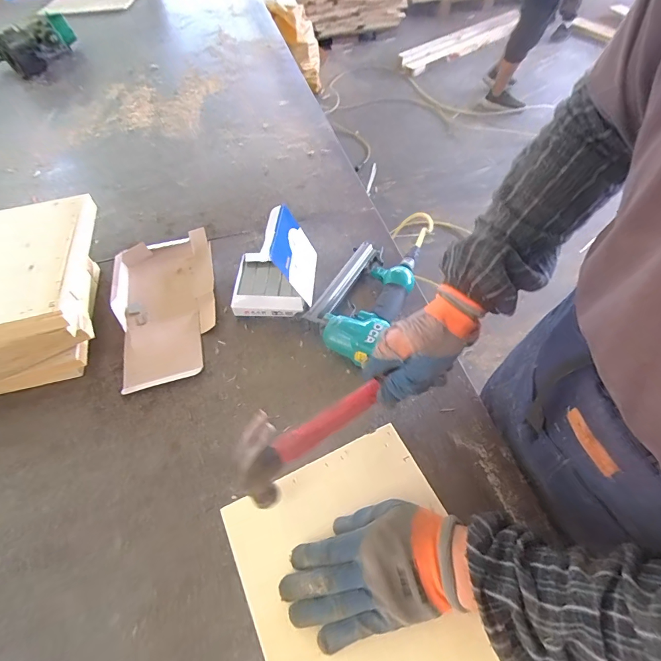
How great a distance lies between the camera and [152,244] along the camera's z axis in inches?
28.63

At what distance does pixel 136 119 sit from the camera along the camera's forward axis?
1042 mm

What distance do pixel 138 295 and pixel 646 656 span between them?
2.411 ft

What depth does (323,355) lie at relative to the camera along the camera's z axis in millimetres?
592

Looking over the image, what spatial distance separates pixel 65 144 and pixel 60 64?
557 mm

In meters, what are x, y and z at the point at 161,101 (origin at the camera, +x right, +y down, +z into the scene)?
(-0.464, -0.629, 1.078)

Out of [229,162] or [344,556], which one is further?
[229,162]

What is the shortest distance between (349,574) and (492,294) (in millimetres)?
308

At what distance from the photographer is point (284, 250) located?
582 millimetres

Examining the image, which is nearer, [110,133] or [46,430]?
[46,430]

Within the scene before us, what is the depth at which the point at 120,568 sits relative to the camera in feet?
1.463

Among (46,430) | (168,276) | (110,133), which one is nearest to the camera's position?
(46,430)

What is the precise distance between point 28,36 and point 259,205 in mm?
1110

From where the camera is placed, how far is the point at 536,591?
0.983 ft

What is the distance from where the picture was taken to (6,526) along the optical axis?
0.479 m

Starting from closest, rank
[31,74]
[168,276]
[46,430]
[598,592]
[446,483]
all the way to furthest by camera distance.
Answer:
[598,592]
[446,483]
[46,430]
[168,276]
[31,74]

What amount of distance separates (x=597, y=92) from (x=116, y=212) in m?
0.838

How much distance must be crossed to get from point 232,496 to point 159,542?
0.312ft

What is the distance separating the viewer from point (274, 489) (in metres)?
0.427

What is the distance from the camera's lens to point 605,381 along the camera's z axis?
0.966 ft

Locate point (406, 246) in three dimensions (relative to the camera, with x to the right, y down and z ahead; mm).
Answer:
(346, -379, 1771)

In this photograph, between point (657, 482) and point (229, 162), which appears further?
point (229, 162)

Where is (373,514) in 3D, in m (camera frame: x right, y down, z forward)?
(0.045, 0.194, 0.413)
